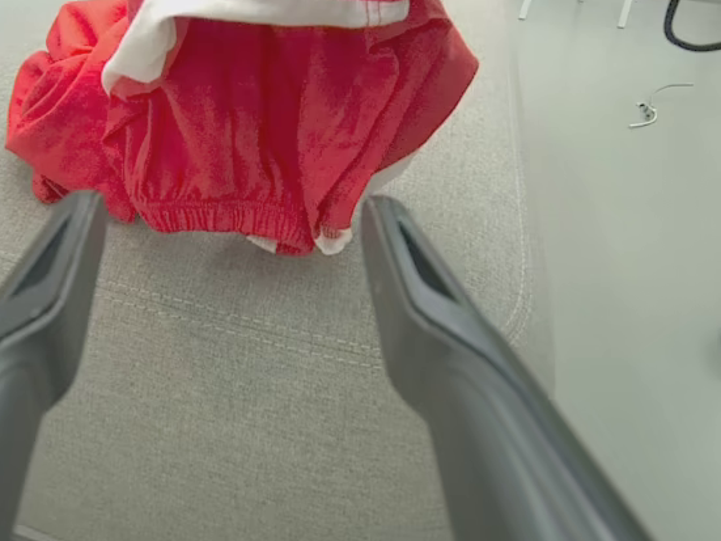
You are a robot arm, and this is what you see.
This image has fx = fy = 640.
the seat at pixel <228, 410> camera distance: 337 mm
est. distance the seat at pixel <228, 410> to pixel <575, 320>: 673 mm
deeper object, pixel <225, 256> vs pixel <575, 320>: pixel <575, 320>
farther from camera (pixel <685, 253> vs pixel <673, 332>): pixel <685, 253>
pixel <554, 181> camera range: 1231 mm
pixel <199, 400> distance from viewpoint: 336 mm
pixel <538, 85> camera distance: 1612 mm
